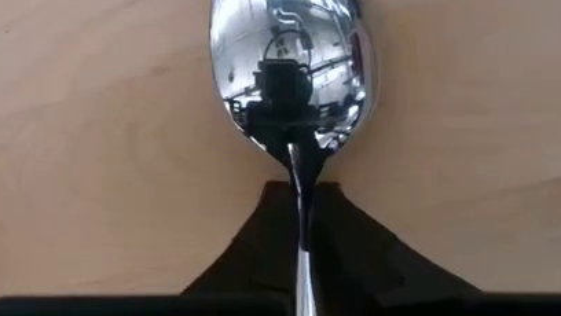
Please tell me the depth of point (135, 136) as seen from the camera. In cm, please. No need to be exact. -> About 10 centimeters
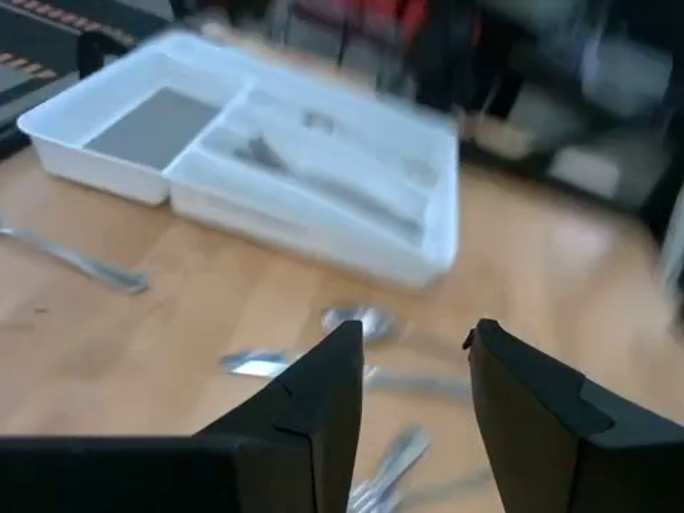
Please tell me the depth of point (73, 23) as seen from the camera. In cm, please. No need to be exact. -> About 251 centimeters
